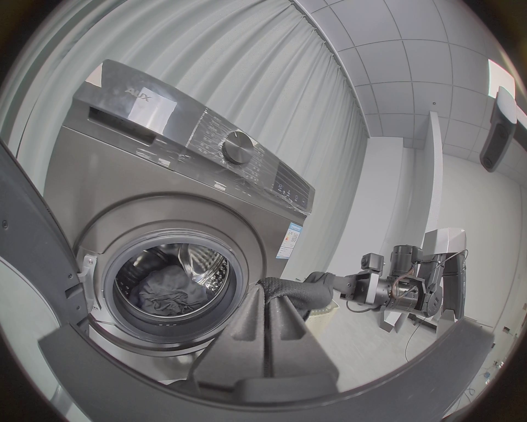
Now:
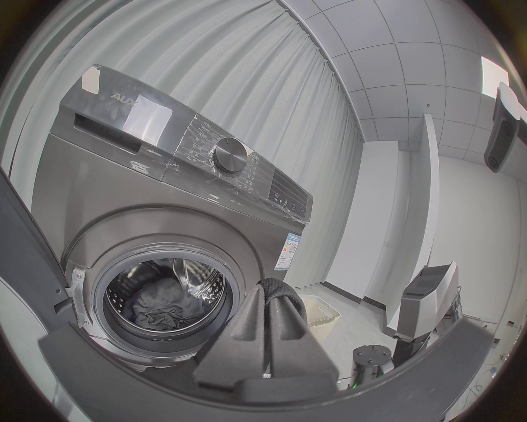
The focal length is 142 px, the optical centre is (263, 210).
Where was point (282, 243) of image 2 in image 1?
[284, 232]
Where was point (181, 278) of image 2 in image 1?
[186, 266]
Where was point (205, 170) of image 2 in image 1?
[215, 161]
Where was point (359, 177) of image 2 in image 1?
[362, 172]
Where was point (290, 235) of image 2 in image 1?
[292, 225]
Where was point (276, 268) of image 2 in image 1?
[277, 256]
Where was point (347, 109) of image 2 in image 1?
[352, 104]
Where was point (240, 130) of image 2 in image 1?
[245, 123]
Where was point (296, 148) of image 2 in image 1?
[300, 141]
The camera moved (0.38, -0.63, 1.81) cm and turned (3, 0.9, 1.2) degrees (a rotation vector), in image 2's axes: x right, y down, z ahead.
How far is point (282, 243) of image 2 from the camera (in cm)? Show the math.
Match in image 1: (284, 232)
Lens distortion: small
Corrected for the turn = (284, 232) rotated by (-3, -0.9, -1.2) degrees = (282, 239)
Shift in y = 239 - 243 = -4 px, too small to triangulate
Depth by eye ≈ 36.6 cm
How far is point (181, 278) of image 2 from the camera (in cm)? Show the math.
Match in image 1: (186, 266)
Lens distortion: too large to triangulate
Depth by eye ≈ 49.0 cm
